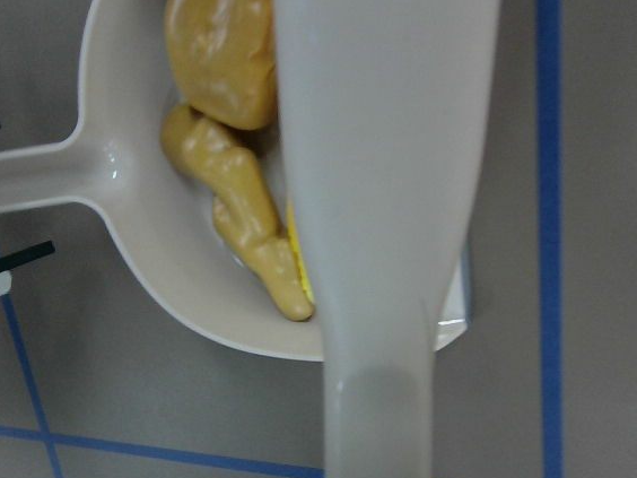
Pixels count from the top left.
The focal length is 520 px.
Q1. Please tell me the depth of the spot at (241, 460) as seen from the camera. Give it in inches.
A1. 14 in.

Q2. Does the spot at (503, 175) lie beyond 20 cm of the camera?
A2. Yes.

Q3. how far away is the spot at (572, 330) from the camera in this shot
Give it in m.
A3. 0.26 m.

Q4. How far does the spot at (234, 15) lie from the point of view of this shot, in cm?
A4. 24 cm.

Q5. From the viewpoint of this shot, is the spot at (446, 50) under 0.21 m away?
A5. Yes.

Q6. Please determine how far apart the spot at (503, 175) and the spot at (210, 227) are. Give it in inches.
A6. 7 in.

